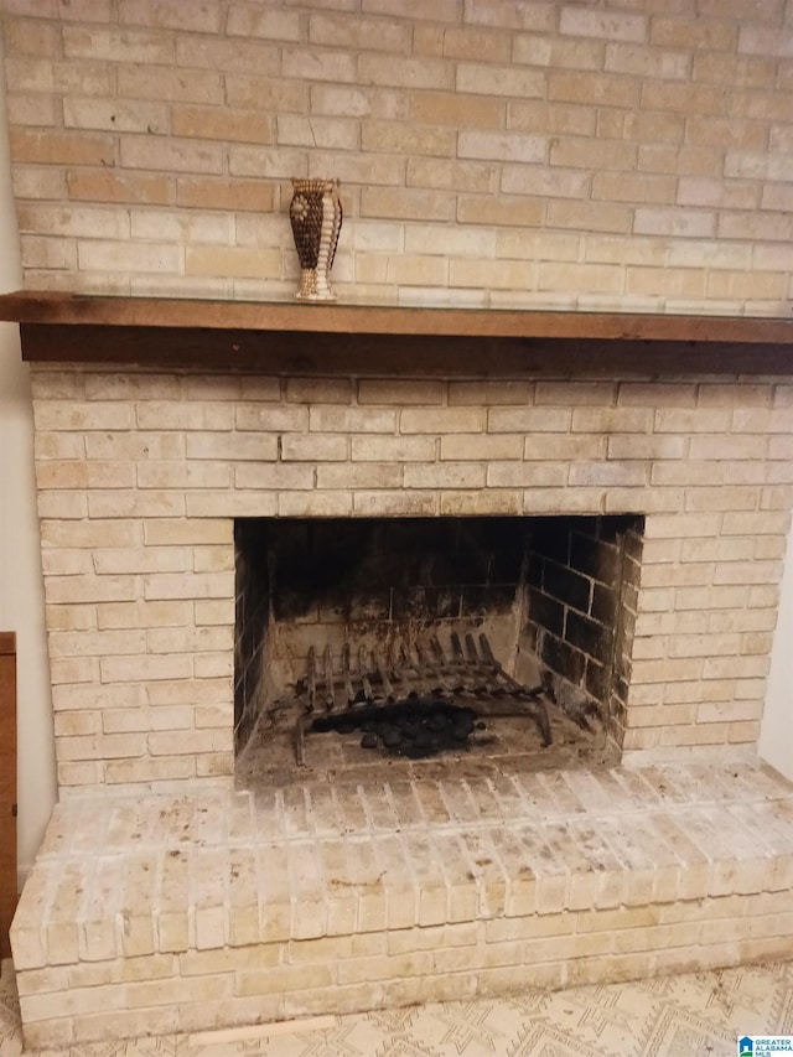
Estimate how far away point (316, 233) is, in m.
1.577
